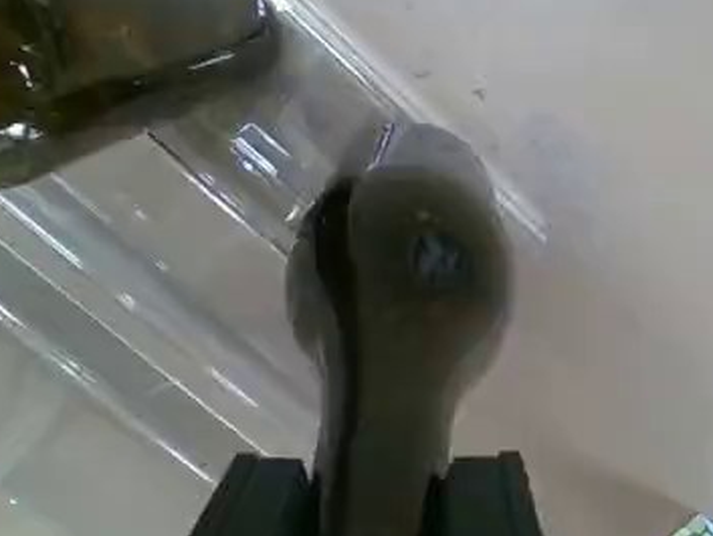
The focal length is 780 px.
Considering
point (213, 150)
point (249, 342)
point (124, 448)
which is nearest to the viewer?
point (213, 150)

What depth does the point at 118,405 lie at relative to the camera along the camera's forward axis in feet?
1.720

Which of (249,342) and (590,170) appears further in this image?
(249,342)

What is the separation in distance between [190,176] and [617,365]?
0.285 metres

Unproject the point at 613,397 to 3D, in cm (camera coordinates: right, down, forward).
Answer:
(16.4, 8.3, 48.8)

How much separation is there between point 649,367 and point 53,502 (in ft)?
1.337

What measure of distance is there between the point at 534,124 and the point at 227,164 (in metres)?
0.180

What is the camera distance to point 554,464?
0.507 metres

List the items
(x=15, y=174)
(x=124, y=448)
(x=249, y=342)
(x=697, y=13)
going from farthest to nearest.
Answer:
(x=124, y=448)
(x=249, y=342)
(x=697, y=13)
(x=15, y=174)

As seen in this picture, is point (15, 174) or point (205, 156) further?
point (205, 156)

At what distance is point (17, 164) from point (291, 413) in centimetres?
32.2

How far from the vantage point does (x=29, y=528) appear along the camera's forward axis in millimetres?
562

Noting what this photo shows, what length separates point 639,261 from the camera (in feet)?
1.506

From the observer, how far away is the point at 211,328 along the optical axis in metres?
0.500

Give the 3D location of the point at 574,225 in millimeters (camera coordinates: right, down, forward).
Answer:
(130, -25, 456)

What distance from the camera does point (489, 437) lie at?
50.5cm

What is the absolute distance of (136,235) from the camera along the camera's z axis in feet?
1.591

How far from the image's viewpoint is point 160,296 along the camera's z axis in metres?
0.496

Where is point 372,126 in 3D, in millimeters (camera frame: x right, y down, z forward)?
(10, -82, 450)

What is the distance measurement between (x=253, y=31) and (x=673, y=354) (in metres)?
0.315

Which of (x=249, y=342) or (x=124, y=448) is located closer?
(x=249, y=342)

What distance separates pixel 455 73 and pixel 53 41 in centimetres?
26.4

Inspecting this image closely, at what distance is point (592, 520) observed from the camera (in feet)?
1.700
